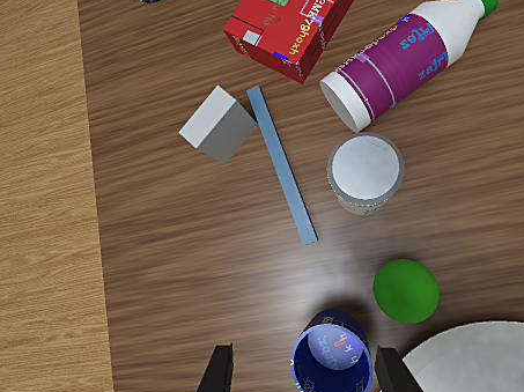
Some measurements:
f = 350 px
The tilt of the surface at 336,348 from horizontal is 0°.
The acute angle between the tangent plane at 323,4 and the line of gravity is 89°.
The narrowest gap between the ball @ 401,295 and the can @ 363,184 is 5cm.
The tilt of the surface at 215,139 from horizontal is 90°.
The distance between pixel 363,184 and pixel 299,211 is 13cm.
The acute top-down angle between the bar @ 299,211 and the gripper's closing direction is 69°.
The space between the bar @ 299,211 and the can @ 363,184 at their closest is 3cm.
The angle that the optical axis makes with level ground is 74°.
